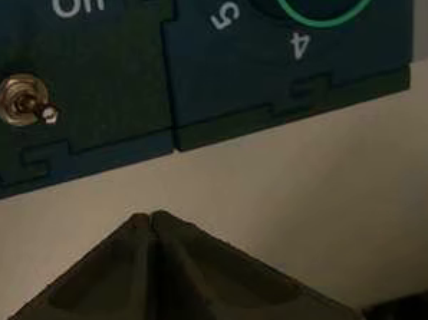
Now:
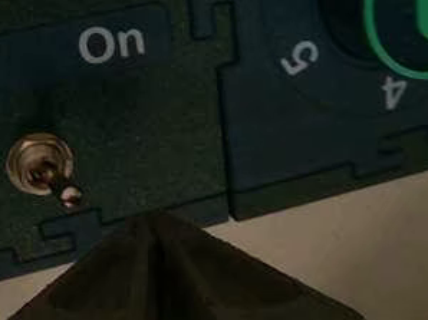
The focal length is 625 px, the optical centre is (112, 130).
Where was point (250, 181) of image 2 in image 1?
[190, 118]
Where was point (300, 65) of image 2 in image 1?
[226, 21]
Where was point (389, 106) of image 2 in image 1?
[297, 57]
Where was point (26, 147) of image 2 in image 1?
[11, 84]
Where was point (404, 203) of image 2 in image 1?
[324, 165]
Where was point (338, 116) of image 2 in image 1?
[257, 64]
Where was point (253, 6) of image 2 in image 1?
out of view
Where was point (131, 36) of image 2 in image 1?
out of view
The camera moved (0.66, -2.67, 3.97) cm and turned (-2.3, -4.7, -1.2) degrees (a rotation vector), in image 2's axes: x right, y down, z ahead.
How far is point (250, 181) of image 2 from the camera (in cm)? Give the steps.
In image 1: (190, 118)
Lens distortion: small
Without the rotation = (190, 118) rotated by (2.3, 4.7, 1.2) degrees = (243, 95)
Disparity in y = 95 - 181 = -86 px
Pixels from centre = 95 - 130 = -35 px
Depth = (focal length * move down - pixels from centre * move ahead) / disparity = (625 * (-2.67) - (-35) * 3.97) / (-86) = (-1668.75 - (-138.95)) / (-86) = -1529.8 / (-86) = 17.8 cm
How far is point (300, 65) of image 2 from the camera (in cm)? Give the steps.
In image 1: (226, 21)
Lens distortion: small
Without the rotation = (226, 21) rotated by (2.3, 4.7, 1.2) degrees = (284, -4)
Disparity in y = -4 - 65 = -69 px
Pixels from centre = -4 - 130 = -134 px
Depth = (focal length * move down - pixels from centre * move ahead) / disparity = (625 * (-2.67) - (-134) * 3.97) / (-69) = (-1668.75 - (-531.98)) / (-69) = -1136.77 / (-69) = 16.5 cm
